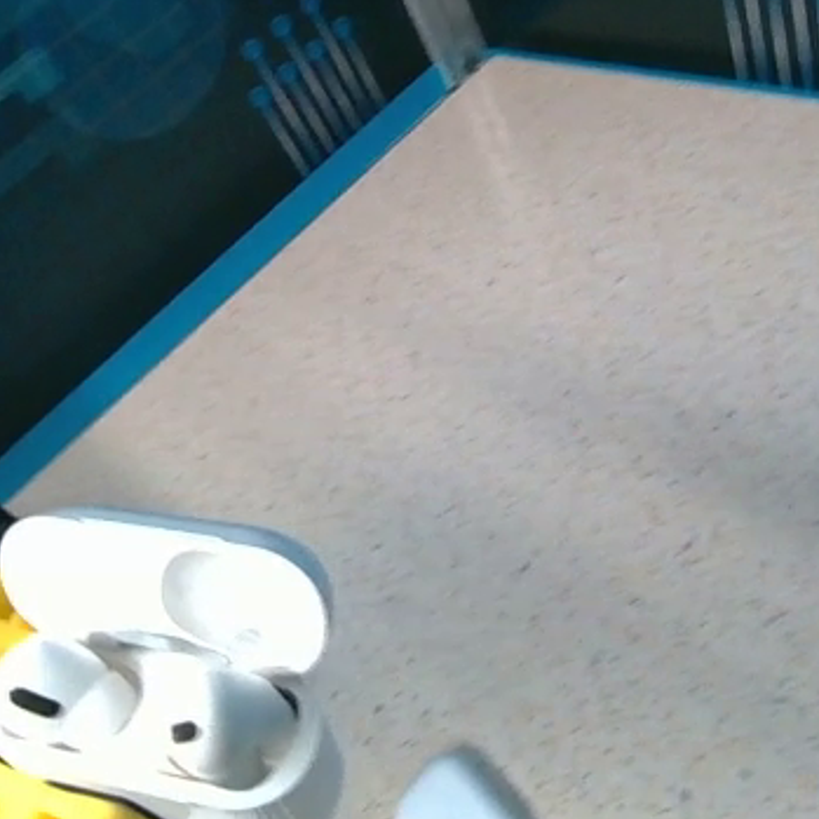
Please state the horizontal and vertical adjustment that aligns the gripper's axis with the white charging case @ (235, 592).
Shift 2.5 centimeters to the left and 3.1 centimeters down.
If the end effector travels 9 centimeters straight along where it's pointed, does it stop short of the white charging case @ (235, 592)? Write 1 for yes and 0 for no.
0
